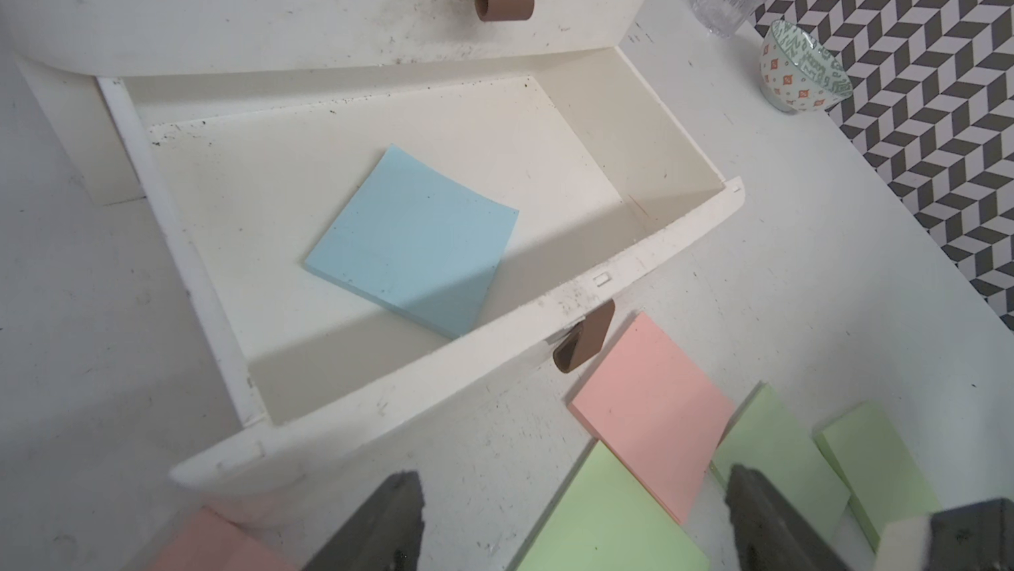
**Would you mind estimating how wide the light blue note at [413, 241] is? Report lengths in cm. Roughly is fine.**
Best guess: 8 centimetres.

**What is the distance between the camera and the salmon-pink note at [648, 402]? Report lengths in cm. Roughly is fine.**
Approximately 25 centimetres.

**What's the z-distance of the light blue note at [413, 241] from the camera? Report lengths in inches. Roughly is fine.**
Maybe 9 inches.

